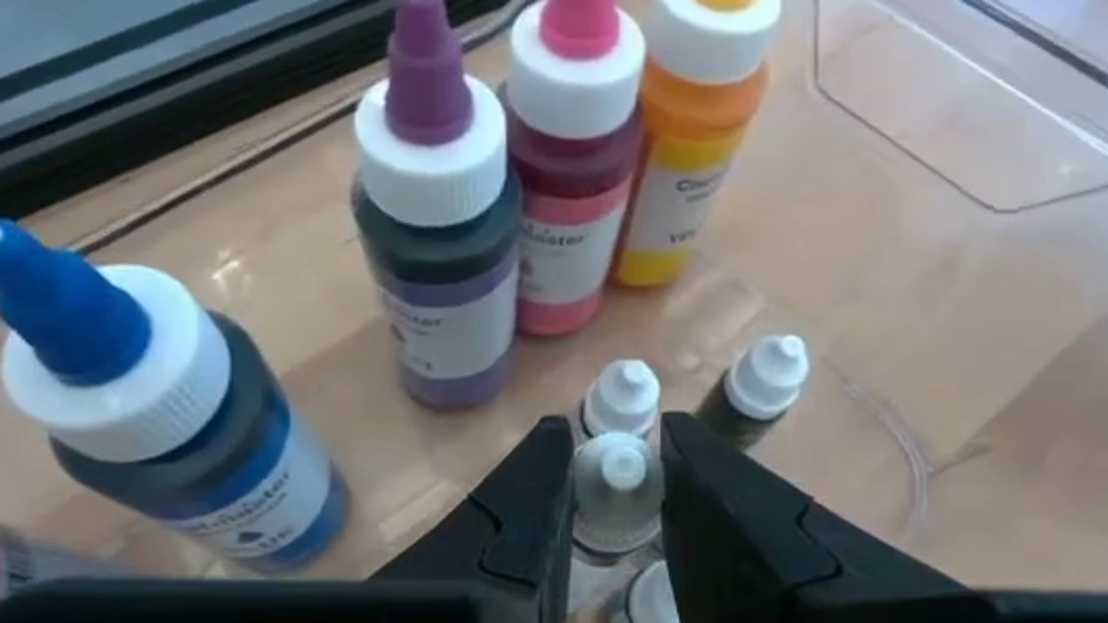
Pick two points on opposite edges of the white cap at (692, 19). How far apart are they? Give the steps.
True size ≈ 2.9 cm
Edge pixels: (650, 9), (771, 39)
Size in the image = √((771 − 650)² + (39 − 9)²) = 125 px
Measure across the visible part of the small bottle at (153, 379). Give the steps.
True size ≈ 3.2 cm
Edge pixels: (80, 480), (204, 310)
Size in the image = √((204 − 80)² + (480 − 310)²) = 210 px
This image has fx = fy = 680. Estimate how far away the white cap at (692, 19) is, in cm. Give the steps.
Distance = focal length × true size ÷ size in the image = 680 × 2.9 ÷ 125 = 15.8 cm
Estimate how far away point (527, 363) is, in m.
0.22
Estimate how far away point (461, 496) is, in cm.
20.0
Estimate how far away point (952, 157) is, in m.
0.27
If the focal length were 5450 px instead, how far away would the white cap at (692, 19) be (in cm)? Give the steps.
Distance = focal length × true size ÷ size in the image = 5450 × 2.9 ÷ 125 = 126.4 cm
